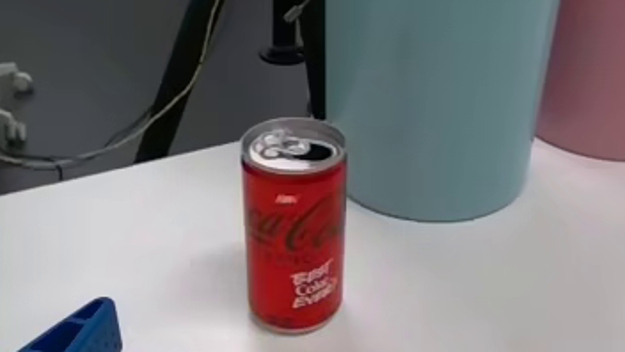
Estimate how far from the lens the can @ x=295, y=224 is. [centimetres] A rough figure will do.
~33 cm.
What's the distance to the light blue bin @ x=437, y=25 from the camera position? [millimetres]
~395 mm.
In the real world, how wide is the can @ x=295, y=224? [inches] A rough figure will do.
~2 in.
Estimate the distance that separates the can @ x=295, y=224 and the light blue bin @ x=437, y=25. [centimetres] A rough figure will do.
~14 cm.
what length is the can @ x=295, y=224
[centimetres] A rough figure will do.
~11 cm.
